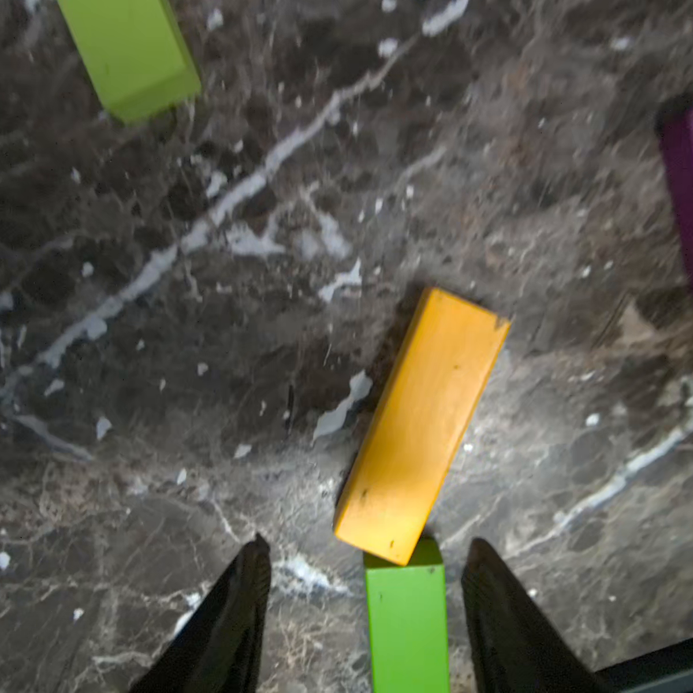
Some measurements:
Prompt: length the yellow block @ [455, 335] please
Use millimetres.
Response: 90 millimetres.

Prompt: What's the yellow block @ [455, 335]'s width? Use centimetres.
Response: 3.1 centimetres.

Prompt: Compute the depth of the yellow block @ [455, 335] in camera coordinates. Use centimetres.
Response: 13.1 centimetres.

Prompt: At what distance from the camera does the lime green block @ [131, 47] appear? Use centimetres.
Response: 12.1 centimetres.

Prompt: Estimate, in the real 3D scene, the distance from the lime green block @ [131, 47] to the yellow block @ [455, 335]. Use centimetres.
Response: 13.4 centimetres.

